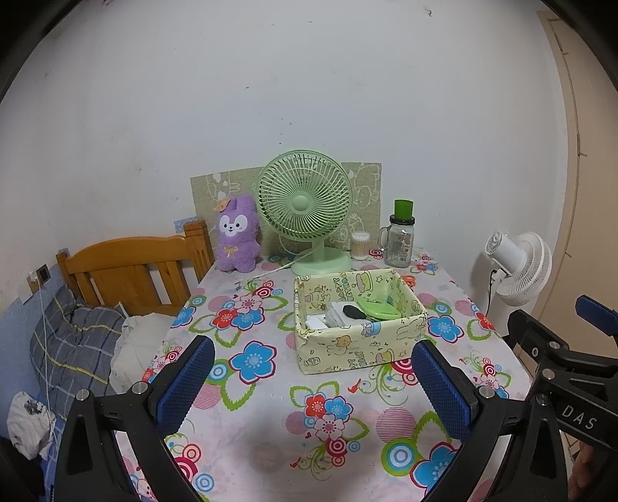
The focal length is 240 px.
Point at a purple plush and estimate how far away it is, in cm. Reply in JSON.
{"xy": [236, 234], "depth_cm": 64.2}
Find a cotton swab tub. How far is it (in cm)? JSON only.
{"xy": [360, 245], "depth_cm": 68.9}
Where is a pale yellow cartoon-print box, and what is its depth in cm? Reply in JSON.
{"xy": [359, 347], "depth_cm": 32.7}
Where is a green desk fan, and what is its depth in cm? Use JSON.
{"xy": [305, 208], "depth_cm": 49.3}
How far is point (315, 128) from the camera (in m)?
0.60
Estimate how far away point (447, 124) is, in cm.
57.5
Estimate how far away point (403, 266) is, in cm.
64.7
